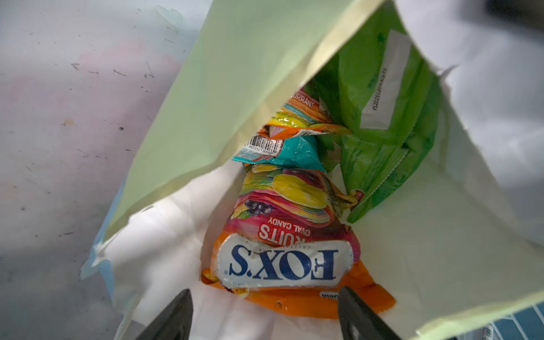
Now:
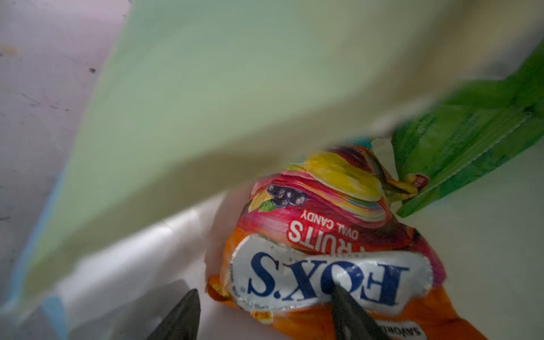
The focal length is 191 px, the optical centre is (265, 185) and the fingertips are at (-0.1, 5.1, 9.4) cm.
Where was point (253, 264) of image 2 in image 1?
[233, 253]
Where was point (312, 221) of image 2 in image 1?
[276, 225]
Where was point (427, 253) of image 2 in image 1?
[350, 239]
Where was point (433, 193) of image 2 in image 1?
[368, 203]
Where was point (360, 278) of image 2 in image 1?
[308, 263]
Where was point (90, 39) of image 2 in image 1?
[120, 107]
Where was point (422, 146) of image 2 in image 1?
[355, 170]
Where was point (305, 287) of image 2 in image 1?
[268, 268]
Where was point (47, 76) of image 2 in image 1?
[93, 136]
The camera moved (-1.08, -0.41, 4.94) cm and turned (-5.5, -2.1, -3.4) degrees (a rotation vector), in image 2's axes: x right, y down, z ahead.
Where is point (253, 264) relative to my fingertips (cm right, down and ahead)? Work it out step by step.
In image 1: (233, 253)
Lens distortion: small
With the camera's turn undone = (233, 253) rotated by (5.5, 2.1, 3.4) degrees = (238, 231)
Parallax in y = 231 - 264 = -33 px
Pixels from centre = 231 - 185 = 46 px
Depth = (focal length × move down - pixels from centre × move ahead) / parallax = (191 × (-0.41) - 46 × 4.94) / (-33) = (-78.31 - 227.24) / (-33) = -305.55 / (-33) = 9.3 cm
Right of the camera ≈ -0.6 cm
Down from the camera ≈ 3.6 cm
Offset = (right, down, depth) - fingertips = (-0.6, 3.6, 9.3) - (-0.1, 5.1, 9.4) = (-0.5, -1.5, -0.1) cm
Between the fingers? maybe
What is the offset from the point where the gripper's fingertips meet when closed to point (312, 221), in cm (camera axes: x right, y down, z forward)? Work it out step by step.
In image 1: (276, 225)
Lens distortion: small
With the camera's turn undone = (276, 225) rotated by (5.5, 2.1, 3.4) degrees = (281, 207)
Parallax in x = 281 - 312 = -31 px
Pixels from centre = 281 - 265 = 16 px
Depth = (focal length × move right - pixels from centre × move ahead) / parallax = (191 × (-1.08) - 16 × 4.94) / (-31) = (-206.28 - 79.04) / (-31) = -285.32 / (-31) = 9.2 cm
Right of the camera = (x - centre x) × depth / focal length = (312 - 265) × 9.2 / 191 = 2.3 cm
Down from the camera = (y - centre y) × depth / focal length = (221 - 185) × 9.2 / 191 = 1.7 cm
Offset = (right, down, depth) - fingertips = (2.3, 1.7, 9.2) - (-0.1, 5.1, 9.4) = (2.4, -3.4, -0.2) cm
Between the fingers? no
